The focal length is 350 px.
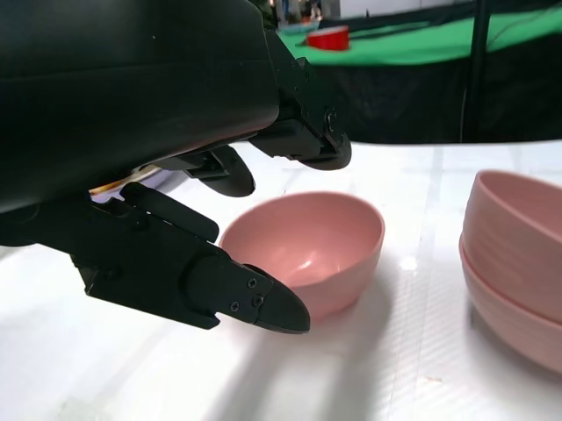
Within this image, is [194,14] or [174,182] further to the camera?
[174,182]

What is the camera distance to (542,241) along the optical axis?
0.149 m

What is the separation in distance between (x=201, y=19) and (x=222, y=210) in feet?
1.153

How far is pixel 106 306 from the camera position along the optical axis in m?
0.299

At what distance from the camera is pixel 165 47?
0.067 meters

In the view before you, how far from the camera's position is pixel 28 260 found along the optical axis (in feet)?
1.315

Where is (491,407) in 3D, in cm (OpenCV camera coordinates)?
(10.4, 10.0, 17.4)

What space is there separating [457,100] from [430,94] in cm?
5.1

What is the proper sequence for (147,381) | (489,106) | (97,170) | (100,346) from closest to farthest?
(97,170), (147,381), (100,346), (489,106)

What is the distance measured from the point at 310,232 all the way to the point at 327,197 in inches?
1.44

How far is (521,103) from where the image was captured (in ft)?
2.025

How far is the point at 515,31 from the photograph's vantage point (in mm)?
596

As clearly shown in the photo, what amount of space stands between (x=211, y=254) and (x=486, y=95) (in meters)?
0.689

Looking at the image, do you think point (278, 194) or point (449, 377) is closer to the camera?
point (449, 377)

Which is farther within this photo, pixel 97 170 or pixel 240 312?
pixel 240 312

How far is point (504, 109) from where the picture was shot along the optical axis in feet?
2.064

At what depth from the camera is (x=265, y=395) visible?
0.202 meters

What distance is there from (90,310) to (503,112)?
0.711 meters

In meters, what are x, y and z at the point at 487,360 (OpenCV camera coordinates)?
(0.115, 0.086, 0.196)

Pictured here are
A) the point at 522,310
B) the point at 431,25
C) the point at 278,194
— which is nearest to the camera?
the point at 522,310

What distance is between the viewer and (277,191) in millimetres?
434

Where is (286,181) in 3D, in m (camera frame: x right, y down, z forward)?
(0.001, -0.037, 0.452)

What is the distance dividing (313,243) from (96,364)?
18.7 centimetres
